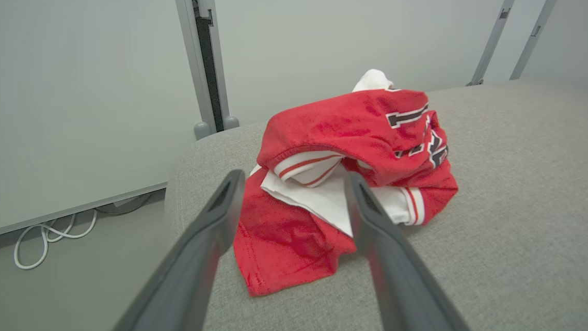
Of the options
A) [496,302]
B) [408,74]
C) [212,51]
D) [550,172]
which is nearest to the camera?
[496,302]

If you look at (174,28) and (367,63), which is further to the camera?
(367,63)

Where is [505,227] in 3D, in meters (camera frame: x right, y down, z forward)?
(0.212, 0.062, 0.244)

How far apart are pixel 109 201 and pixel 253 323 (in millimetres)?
680

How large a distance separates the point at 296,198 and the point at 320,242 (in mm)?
40

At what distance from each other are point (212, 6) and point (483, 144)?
0.571 meters

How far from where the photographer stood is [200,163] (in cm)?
35.6

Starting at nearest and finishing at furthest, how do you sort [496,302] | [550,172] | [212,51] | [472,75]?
[496,302]
[550,172]
[212,51]
[472,75]

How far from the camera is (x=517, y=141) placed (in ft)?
1.216

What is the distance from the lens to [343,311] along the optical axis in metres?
0.186

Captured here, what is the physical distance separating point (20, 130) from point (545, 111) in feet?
3.491

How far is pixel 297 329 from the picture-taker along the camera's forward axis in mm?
180

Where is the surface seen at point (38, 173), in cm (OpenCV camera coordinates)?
(-59.0, 1.9, 56.2)

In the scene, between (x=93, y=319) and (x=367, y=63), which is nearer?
(x=93, y=319)

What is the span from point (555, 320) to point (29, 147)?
86.4cm

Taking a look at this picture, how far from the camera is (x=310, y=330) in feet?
0.586

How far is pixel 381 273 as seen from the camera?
0.225 feet

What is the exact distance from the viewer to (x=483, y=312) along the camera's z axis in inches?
7.27

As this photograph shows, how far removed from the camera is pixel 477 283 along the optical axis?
201mm

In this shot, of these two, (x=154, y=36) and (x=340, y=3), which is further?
(x=340, y=3)

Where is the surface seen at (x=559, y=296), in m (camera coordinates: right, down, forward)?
(0.220, 0.108, 0.192)

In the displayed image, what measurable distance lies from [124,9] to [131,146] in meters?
0.305

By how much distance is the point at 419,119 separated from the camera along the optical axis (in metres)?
0.198
